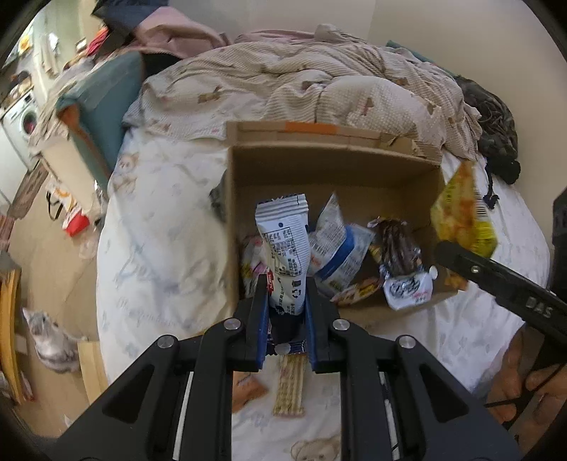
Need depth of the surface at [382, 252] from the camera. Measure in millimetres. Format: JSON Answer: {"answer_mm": 270}
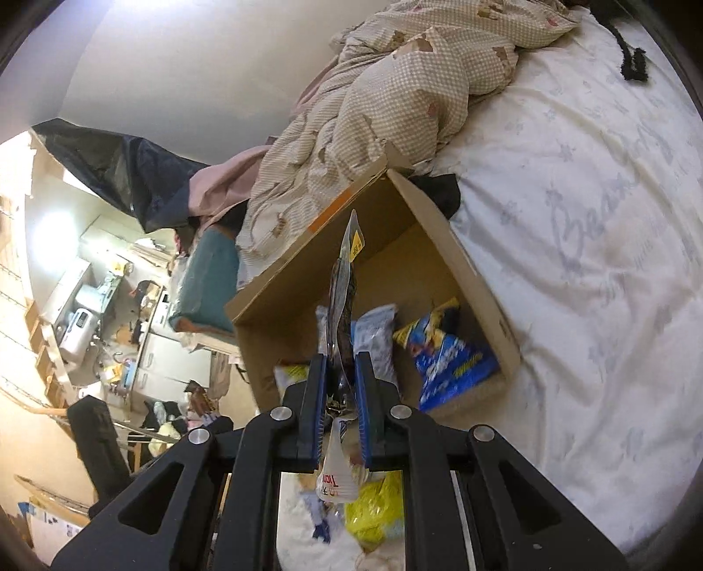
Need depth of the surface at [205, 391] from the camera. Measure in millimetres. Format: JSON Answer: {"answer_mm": 2337}
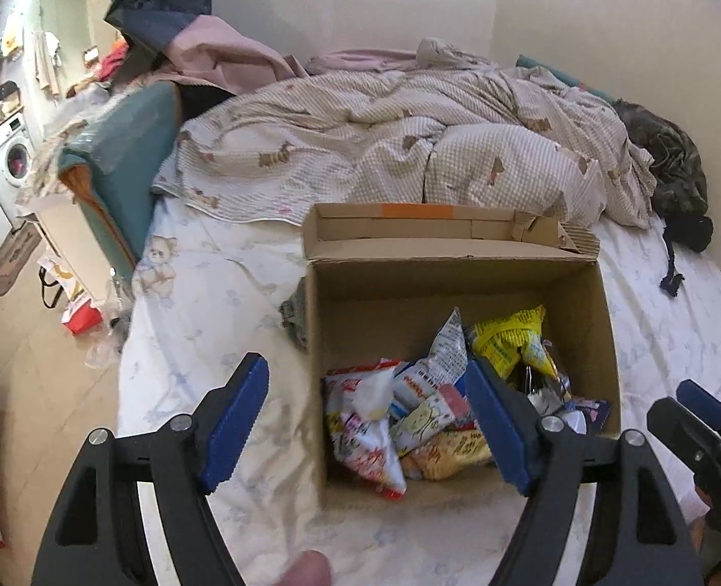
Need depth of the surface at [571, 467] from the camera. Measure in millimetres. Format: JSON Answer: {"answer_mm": 54}
